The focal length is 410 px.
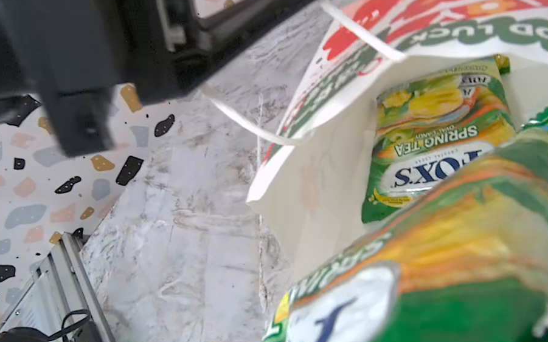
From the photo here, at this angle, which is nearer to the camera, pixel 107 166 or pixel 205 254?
pixel 205 254

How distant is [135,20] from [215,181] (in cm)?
45.5

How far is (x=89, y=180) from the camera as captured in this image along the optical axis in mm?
742

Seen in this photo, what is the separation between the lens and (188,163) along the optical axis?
2.079ft

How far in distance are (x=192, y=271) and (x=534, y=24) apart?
0.451 m

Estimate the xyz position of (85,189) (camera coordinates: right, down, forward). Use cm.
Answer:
(-33.0, 2.9, 74.2)

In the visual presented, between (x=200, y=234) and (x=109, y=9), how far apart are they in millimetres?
452

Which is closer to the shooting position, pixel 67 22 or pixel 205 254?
pixel 67 22

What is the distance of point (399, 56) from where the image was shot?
0.169 m

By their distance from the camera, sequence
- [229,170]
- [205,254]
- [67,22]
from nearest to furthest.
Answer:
[67,22]
[205,254]
[229,170]

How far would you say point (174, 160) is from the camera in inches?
25.81

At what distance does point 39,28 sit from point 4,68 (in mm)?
32

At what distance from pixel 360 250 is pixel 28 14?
3.66 inches

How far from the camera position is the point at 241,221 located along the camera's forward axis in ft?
1.670

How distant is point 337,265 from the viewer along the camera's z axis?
99mm

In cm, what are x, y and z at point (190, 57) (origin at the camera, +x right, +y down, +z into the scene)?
(-2.8, -3.6, 13.9)

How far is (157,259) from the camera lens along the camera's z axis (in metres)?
0.569

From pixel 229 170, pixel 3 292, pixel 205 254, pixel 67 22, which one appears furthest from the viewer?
pixel 3 292

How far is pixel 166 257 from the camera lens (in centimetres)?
56.0

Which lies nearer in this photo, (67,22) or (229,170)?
(67,22)

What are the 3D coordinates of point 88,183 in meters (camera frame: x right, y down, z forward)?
(-0.325, 0.020, 0.742)

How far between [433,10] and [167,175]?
1.718 ft

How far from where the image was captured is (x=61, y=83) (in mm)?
105
